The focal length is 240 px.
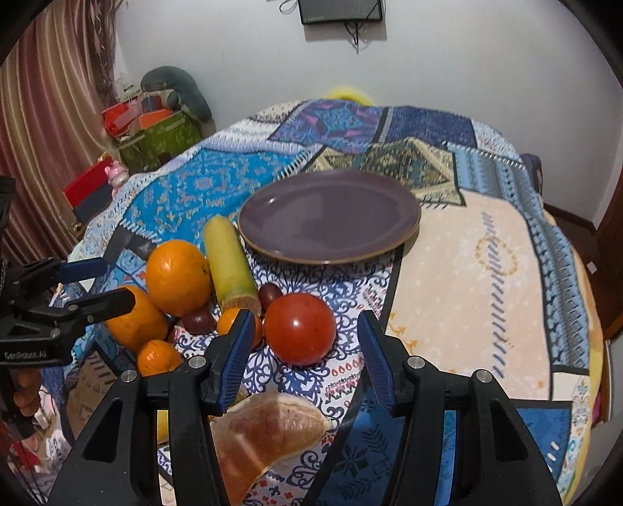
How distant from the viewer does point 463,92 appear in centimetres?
79.6

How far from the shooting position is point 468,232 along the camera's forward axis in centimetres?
21.5

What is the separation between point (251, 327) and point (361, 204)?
8.14 inches

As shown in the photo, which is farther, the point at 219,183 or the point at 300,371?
the point at 219,183

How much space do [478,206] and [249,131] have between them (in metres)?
0.456

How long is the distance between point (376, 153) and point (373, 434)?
1.324ft

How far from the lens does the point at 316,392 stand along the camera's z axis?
0.138 m

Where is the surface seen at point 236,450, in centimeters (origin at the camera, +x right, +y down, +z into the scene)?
(-3.8, 11.0, 10.2)

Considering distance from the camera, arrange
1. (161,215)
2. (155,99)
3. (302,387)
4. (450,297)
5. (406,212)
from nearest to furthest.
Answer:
(302,387), (450,297), (406,212), (161,215), (155,99)

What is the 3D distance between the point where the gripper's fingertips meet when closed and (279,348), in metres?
0.028

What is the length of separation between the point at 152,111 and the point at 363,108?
4.281 ft

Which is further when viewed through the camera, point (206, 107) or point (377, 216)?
point (206, 107)

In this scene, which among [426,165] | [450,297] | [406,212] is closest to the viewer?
[450,297]

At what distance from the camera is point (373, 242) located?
0.196m

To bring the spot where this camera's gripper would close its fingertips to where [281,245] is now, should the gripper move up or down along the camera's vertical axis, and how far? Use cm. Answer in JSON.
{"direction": "up", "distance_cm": 4.9}

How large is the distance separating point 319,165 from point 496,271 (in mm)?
297

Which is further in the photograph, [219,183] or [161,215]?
[219,183]

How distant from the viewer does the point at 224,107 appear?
1.263 m

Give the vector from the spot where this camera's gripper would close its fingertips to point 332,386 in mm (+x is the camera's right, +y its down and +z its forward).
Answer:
(18, 46, 10)

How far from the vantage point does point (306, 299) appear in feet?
0.498

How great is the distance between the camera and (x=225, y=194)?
0.314 m

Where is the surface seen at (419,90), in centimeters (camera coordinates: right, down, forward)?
(58.5, -85.1, 89.4)

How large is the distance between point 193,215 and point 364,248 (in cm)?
22.5

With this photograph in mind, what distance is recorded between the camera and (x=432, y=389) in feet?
0.182

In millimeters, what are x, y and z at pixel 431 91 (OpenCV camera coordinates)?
(645, -842, 871)

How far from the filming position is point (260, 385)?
0.147m

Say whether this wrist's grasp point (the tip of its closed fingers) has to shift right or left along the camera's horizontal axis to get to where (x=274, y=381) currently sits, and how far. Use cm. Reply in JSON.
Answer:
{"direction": "left", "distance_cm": 2.1}
